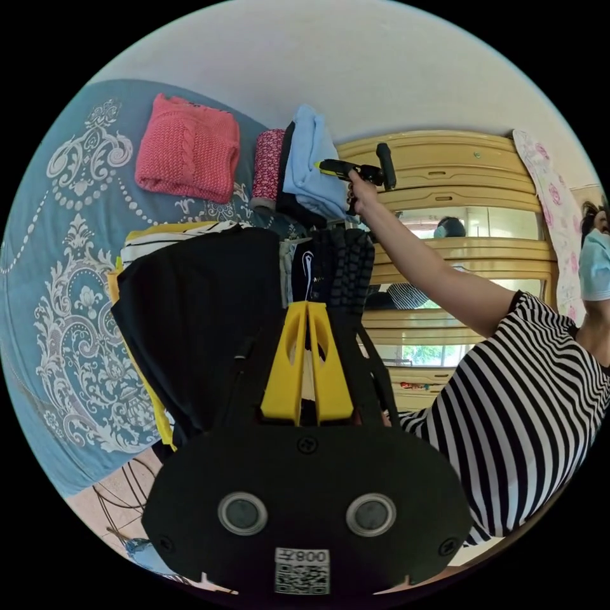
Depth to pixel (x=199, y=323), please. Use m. 0.229 m.
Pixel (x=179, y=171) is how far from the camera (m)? It's 0.240 m away.
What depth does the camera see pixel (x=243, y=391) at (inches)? Close to 2.7 in.
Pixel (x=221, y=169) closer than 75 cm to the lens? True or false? true
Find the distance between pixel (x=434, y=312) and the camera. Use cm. Pixel (x=434, y=312) sits about 74.4 cm away.
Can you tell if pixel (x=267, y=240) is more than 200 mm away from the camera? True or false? true
